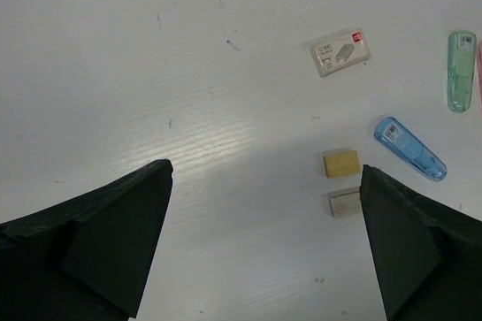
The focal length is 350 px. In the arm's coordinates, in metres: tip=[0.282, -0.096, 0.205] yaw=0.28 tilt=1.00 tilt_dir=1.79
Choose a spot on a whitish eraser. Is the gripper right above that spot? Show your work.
Whitish eraser: at (335, 53)
Spot straight below the gripper: (252, 171)
Error right in the picture ≈ 0.079 m
Error up in the picture ≈ 0.115 m
Picture right, in the arm's axes = (cos(yaw), sin(yaw)) = (cos(0.28), sin(0.28)) = (0.961, 0.276)
Picture up, in the arm's axes = (-sin(yaw), cos(yaw)) = (-0.276, 0.961)
Move = error right · picture right + error up · picture up = 0.079 · (0.961, 0.276) + 0.115 · (-0.276, 0.961) = (0.044, 0.132) m
New position = tip + move = (0.282, -0.096) + (0.044, 0.132) = (0.326, 0.036) m
Length of the move = √(0.044² + 0.132²) = 0.139 m
Lined up (within 0.02 m)? 0.139 ≥ 0.02, so no
